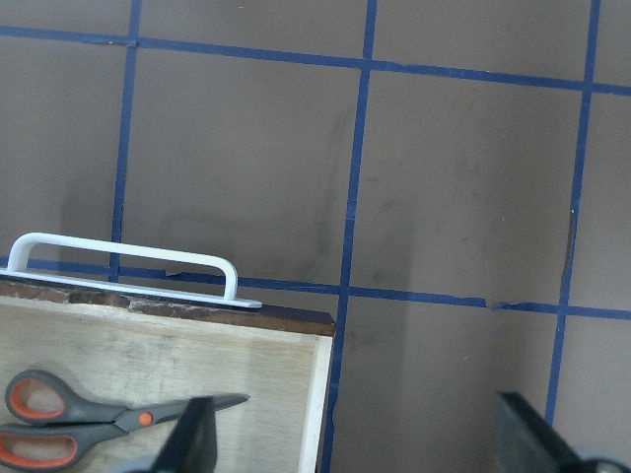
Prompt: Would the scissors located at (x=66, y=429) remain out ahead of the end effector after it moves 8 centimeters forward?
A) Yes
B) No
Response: A

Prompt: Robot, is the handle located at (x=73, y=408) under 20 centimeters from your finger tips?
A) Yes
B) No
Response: B

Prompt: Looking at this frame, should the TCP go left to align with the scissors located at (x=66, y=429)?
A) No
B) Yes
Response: B

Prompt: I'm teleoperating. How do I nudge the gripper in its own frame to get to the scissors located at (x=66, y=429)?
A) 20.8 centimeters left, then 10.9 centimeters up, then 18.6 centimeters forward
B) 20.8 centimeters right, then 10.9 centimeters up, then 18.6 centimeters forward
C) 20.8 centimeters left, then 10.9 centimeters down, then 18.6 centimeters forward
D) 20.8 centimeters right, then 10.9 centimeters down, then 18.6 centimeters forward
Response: C

